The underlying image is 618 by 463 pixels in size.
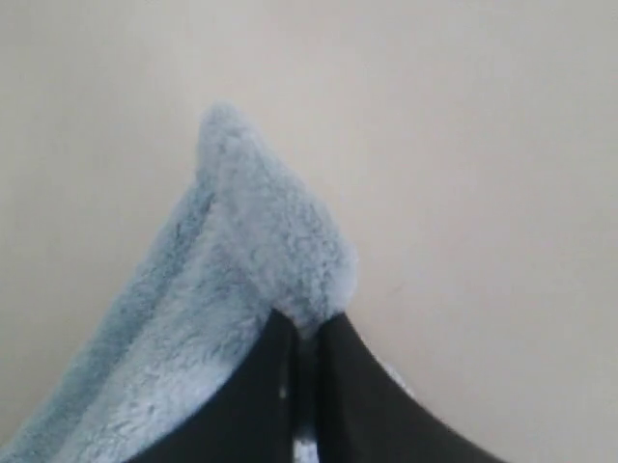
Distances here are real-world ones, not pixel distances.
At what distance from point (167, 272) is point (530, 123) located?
14.2cm

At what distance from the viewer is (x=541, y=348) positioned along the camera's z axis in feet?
0.512

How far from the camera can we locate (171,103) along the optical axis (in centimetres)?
19.2

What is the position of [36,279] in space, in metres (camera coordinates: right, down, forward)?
(-0.100, 0.024, 0.177)

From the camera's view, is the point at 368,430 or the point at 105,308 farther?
the point at 105,308

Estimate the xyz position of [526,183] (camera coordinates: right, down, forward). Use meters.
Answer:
(0.079, -0.011, 0.173)

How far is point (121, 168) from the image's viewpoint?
0.606 ft

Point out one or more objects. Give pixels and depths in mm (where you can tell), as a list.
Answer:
- smooth pale beige wooden table [484, 146]: 178 mm
- pale light-blue fluffy terry towel [241, 288]

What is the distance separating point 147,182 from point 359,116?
8.5cm

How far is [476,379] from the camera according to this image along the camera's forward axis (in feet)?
0.503

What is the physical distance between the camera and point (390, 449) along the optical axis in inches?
2.41

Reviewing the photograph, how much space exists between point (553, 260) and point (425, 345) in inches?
2.11

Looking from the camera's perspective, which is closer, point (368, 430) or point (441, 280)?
point (368, 430)

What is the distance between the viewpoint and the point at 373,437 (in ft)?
0.212

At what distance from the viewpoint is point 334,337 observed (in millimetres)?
97

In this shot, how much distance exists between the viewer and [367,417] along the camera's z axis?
0.231ft

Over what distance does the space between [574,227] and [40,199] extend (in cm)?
19.7
